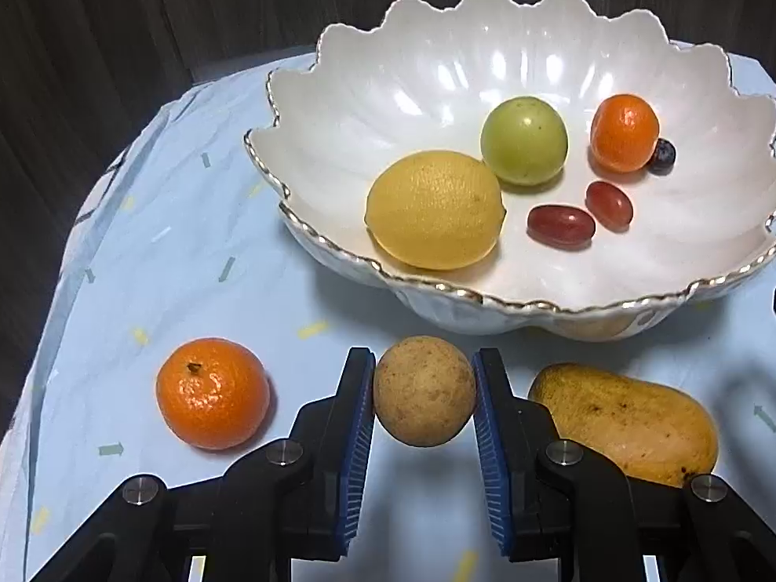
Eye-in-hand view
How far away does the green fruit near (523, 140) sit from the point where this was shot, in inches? About 9.4in.
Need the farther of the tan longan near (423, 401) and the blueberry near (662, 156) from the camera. Farther: the blueberry
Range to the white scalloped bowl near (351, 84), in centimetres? Close to 29.2cm.
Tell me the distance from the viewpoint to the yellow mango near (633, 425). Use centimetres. It's about 14.2cm away.
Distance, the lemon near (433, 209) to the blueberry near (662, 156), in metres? Around 0.156m.
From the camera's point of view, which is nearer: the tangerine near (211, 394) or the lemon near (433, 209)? Pretty sure it's the tangerine.
